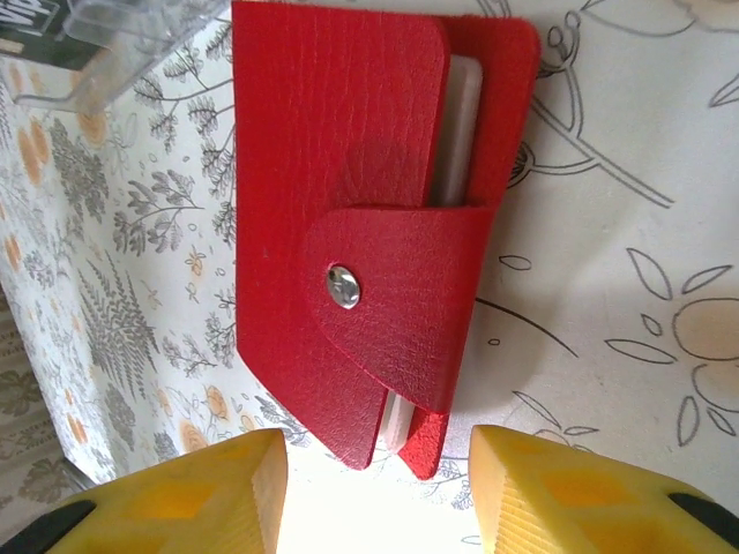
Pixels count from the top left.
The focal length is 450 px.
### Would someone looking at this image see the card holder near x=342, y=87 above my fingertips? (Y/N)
Y

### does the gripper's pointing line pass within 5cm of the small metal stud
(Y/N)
Y

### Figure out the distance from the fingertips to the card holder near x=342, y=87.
about 7.3cm

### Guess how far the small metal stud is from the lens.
about 9.7cm

